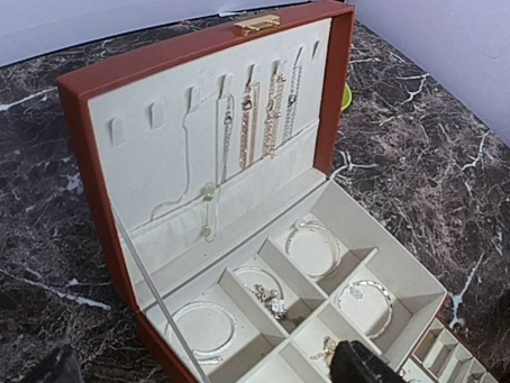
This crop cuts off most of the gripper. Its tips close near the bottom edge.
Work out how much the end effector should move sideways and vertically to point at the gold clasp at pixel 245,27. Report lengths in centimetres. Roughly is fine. 2 right and 7 up
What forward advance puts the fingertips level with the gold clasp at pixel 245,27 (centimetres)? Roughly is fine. 16
